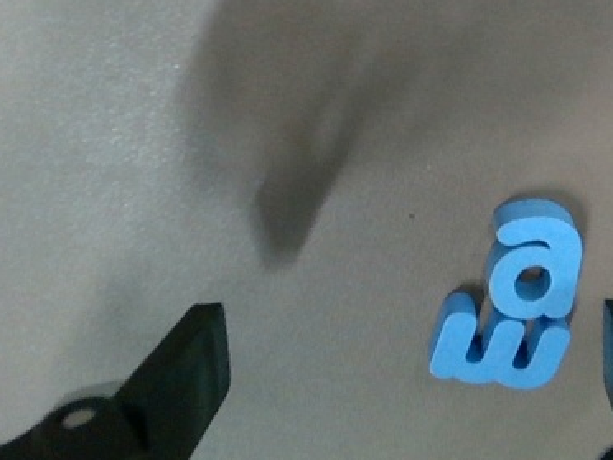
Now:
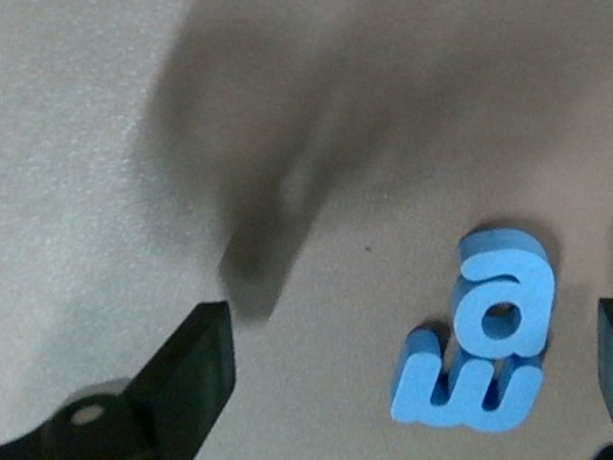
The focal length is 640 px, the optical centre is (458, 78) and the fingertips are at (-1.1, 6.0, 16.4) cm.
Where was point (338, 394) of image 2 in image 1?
[380, 352]
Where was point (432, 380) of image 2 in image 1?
[468, 338]
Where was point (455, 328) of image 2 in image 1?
[490, 290]
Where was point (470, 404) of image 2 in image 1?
[502, 362]
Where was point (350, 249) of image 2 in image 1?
[395, 216]
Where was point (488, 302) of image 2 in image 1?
[521, 266]
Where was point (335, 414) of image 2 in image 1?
[377, 370]
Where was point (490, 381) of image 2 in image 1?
[521, 341]
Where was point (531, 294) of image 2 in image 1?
[560, 258]
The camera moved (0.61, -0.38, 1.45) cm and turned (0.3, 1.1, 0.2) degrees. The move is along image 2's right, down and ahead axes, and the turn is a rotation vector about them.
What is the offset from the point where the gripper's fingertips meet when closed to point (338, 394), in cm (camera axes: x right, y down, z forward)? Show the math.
In image 1: (380, 352)
Lens distortion: small
Corrected for the turn = (380, 352) rotated by (-0.3, -1.1, -0.2) degrees = (368, 357)
Parallax in y = 357 - 394 = -37 px
Pixels from centre = 357 - 78 = 279 px
Depth = (focal length · move down - pixels from centre · move ahead) / parallax = (640 · (-0.38) - 279 · 1.45) / (-37) = (-243.2 - 404.55) / (-37) = -647.75 / (-37) = 17.5 cm
Right of the camera = (x - centre x) · depth / focal length = (338 - 458) · 17.5 / 640 = -3.3 cm
Down from the camera = (y - centre y) · depth / focal length = (394 - 78) · 17.5 / 640 = 8.6 cm
From the fingertips = (right, down, depth) - fingertips = (-3.3, 8.6, 17.5) - (-1.1, 6.0, 16.4) = (-2.2, 2.6, 1.1) cm
Between the fingers? no
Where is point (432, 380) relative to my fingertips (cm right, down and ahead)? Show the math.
In image 1: (468, 338)
Lens distortion: small
Corrected for the turn = (468, 338) rotated by (-0.3, -1.1, -0.2) degrees = (457, 342)
Parallax in y = 342 - 380 = -38 px
Pixels from centre = 342 - 78 = 264 px
Depth = (focal length · move down - pixels from centre · move ahead) / parallax = (640 · (-0.38) - 264 · 1.45) / (-38) = (-243.2 - 382.8) / (-38) = -626 / (-38) = 16.5 cm
Right of the camera = (x - centre x) · depth / focal length = (432 - 458) · 16.5 / 640 = -0.7 cm
Down from the camera = (y - centre y) · depth / focal length = (380 - 78) · 16.5 / 640 = 7.8 cm
From the fingertips = (right, down, depth) - fingertips = (-0.7, 7.8, 16.5) - (-1.1, 6.0, 16.4) = (0.4, 1.8, 0.1) cm
Between the fingers? no
